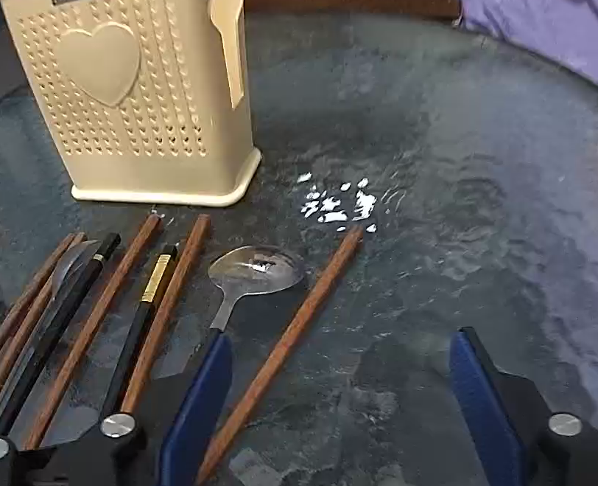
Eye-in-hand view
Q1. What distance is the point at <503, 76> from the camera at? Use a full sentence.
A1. From the viewpoint of this photo, the point at <503, 76> is 40.1 cm away.

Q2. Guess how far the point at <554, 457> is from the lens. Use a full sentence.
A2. The point at <554, 457> appears at a camera distance of 6.4 cm.

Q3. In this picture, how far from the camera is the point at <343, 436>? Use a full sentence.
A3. The point at <343, 436> appears at a camera distance of 16.5 cm.

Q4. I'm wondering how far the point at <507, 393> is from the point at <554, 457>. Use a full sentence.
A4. The real-world distance between the point at <554, 457> and the point at <507, 393> is approximately 2.0 cm.

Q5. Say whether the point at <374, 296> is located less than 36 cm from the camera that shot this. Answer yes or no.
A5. yes

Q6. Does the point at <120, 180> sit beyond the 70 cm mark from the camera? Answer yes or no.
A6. no

